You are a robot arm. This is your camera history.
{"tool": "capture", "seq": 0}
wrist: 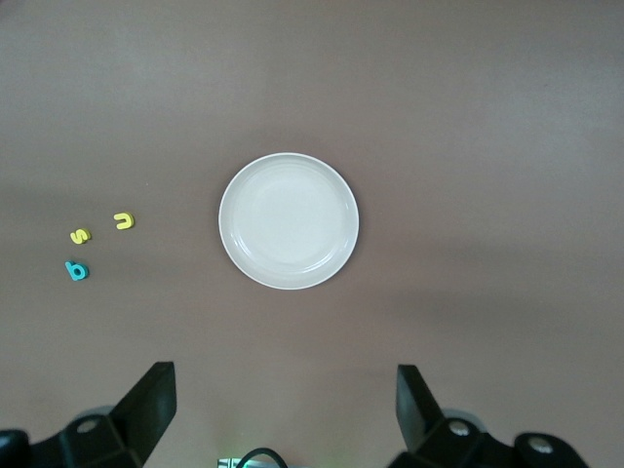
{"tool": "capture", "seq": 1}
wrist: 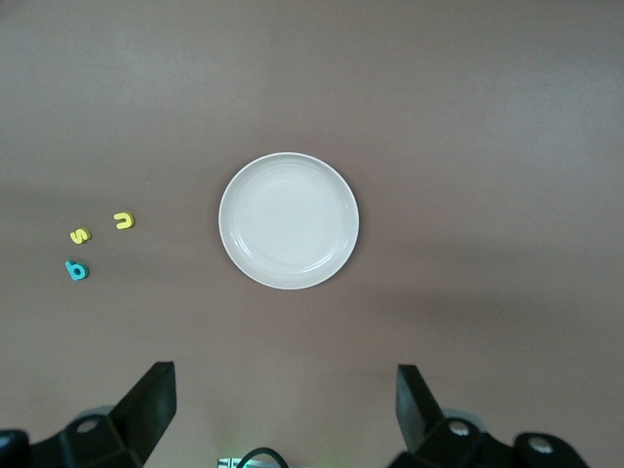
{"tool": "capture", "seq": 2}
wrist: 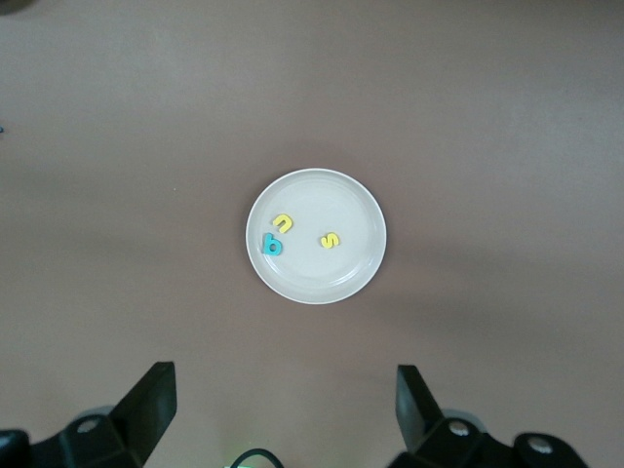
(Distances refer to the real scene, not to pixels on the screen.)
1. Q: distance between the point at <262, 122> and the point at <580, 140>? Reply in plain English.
Just about 43.9 centimetres.
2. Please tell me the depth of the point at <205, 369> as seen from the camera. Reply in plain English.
The point at <205, 369> sits about 61.9 centimetres away.
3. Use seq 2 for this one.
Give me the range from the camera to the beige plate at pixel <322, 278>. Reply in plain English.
56.8 centimetres.
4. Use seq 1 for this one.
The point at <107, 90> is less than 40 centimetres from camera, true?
No.
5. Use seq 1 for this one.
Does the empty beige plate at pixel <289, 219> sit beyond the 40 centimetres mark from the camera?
Yes.
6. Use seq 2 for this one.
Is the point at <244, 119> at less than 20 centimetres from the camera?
No.
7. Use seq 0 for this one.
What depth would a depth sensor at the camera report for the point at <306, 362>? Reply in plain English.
Close to 61.5 centimetres.
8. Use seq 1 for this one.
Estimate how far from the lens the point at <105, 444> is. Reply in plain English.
Its depth is about 9.9 centimetres.
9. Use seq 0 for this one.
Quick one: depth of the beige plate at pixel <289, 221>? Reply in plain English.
The depth is 55.3 centimetres.
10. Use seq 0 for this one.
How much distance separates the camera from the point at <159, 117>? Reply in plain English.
I'd estimate 53.0 centimetres.
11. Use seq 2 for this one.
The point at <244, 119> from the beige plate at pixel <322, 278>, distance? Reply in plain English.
Roughly 25.4 centimetres in a straight line.
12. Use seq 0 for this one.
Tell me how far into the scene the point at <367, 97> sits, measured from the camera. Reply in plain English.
51.5 centimetres or so.
